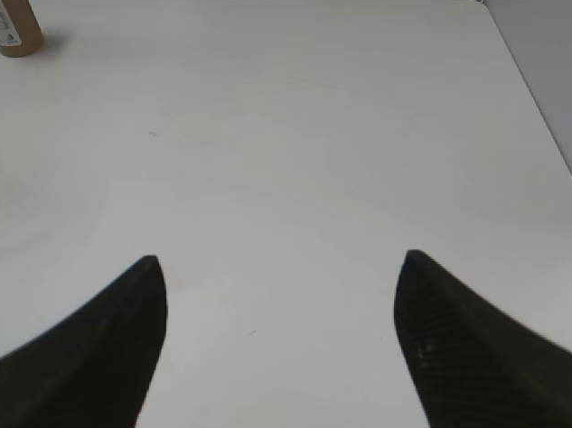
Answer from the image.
From the viewpoint of this photo, pixel (446, 179) is 41.4 centimeters away.
From the viewpoint of this photo, pixel (296, 153) is 42.9 centimeters away.
From the viewpoint of this photo, pixel (54, 283) is 34.4 centimeters away.
